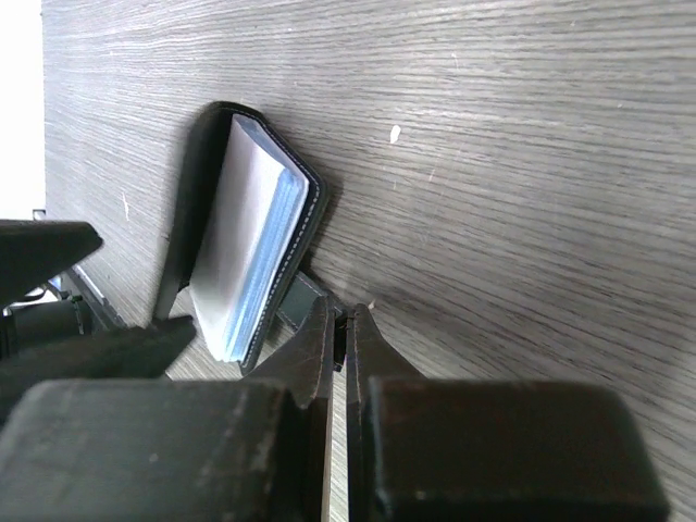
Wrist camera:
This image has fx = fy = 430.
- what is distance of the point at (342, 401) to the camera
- 6.8 in
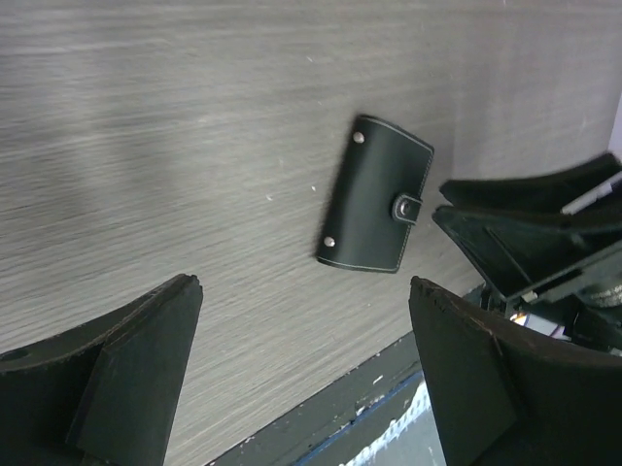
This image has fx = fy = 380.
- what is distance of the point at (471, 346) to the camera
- 3.6 in
